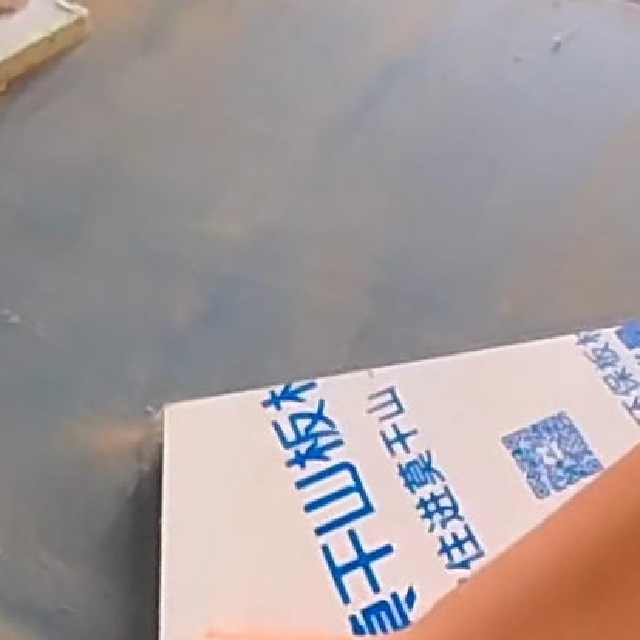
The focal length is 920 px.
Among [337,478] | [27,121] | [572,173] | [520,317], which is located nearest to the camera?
[337,478]

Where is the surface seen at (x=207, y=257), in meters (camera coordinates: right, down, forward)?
(-0.066, -0.038, 0.551)

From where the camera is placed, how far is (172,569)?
409mm

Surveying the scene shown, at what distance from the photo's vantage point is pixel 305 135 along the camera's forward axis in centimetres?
61.5

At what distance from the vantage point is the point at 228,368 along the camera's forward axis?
496 millimetres

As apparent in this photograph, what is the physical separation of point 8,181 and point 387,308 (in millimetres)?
278

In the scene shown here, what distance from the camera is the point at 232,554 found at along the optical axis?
41.1 cm

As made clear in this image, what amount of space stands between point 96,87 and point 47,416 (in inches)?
11.33

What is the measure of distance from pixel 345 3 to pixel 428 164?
207 millimetres

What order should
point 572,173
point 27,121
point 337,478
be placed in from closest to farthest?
1. point 337,478
2. point 572,173
3. point 27,121

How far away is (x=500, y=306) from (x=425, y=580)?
0.170 m

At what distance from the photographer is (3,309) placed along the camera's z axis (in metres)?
0.543

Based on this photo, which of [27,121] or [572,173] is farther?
[27,121]

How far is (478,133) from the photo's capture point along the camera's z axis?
1.973 feet

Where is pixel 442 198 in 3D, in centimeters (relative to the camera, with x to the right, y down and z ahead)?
(7.7, -7.6, 56.6)

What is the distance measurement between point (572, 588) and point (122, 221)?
1.266ft

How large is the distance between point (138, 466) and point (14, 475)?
0.199 ft

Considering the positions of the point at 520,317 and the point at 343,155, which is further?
the point at 343,155

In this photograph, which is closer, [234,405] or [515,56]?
[234,405]

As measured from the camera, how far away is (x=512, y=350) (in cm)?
46.1

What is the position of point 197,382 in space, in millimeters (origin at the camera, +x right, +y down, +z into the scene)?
(-64, 32, 495)

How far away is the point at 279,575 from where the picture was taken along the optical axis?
0.404 meters

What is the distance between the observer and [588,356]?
451 mm
